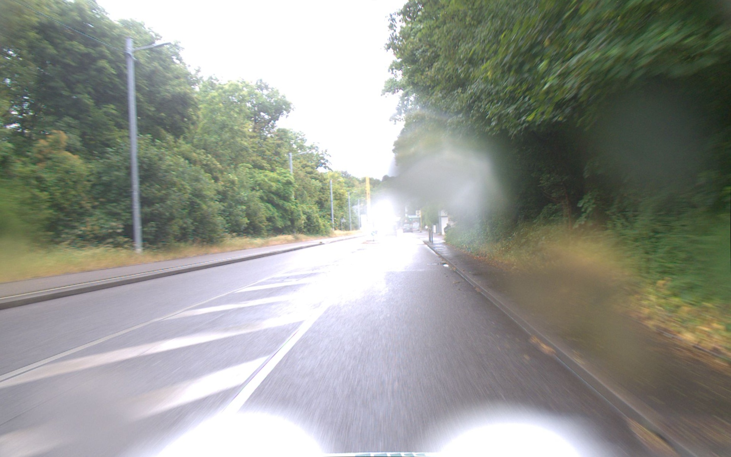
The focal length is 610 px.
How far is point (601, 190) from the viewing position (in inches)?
688

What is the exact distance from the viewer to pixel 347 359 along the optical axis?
7127mm

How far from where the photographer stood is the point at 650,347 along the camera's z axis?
279 inches

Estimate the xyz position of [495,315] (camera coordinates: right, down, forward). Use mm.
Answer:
(2149, 1509, 10679)

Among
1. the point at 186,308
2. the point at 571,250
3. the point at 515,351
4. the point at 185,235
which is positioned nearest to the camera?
the point at 515,351

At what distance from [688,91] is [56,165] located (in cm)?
2220

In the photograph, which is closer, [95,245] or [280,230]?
[95,245]

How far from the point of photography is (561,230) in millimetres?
17740

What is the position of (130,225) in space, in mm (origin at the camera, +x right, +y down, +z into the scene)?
(-10885, 42, 27712)

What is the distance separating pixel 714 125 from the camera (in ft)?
31.0

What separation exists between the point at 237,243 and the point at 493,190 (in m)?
17.6

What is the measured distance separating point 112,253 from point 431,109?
12710 mm

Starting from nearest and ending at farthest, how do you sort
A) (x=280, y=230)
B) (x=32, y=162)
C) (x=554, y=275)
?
(x=554, y=275) < (x=32, y=162) < (x=280, y=230)

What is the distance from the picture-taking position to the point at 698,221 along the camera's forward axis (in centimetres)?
1022

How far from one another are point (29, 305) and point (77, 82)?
17841mm

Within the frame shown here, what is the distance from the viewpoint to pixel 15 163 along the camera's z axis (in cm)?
2334

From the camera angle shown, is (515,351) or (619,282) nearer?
(515,351)

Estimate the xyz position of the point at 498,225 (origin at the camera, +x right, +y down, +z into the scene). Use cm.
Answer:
(532, 3, 2578)

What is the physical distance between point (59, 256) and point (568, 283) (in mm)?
15475

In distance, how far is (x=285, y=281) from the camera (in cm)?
1721

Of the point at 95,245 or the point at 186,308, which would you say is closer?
the point at 186,308

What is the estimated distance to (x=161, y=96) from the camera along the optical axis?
31.8 metres

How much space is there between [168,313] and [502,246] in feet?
50.8
